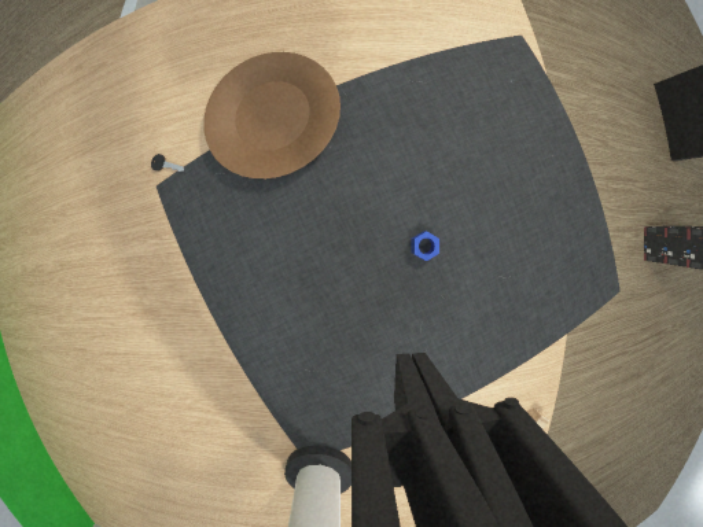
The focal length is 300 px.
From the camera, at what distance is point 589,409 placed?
1.290 meters

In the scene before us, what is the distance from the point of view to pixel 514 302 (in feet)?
1.031

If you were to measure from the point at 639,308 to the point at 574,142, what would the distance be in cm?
179.3

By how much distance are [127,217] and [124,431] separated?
13.34 inches

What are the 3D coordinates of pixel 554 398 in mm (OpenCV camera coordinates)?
(293, 196, 335)

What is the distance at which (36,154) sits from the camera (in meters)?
0.276

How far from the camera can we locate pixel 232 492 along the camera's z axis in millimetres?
343

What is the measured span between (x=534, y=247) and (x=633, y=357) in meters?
1.975

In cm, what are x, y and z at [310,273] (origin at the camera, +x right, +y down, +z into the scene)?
(-4.1, 1.1, 30.6)

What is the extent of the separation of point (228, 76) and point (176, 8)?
7.53 inches

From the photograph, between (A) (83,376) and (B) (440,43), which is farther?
(A) (83,376)

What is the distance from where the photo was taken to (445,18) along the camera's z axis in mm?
275

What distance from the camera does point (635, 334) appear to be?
1244 millimetres

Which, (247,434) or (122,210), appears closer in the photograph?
(122,210)

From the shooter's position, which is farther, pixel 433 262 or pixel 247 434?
pixel 247 434

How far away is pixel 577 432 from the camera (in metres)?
1.308

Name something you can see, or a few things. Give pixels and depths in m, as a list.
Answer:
- key (164, 164): 0.285 m
- nut (433, 246): 0.297 m
- block (538, 417): 0.314 m
- plate (271, 114): 0.282 m

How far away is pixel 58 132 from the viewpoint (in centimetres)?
27.4
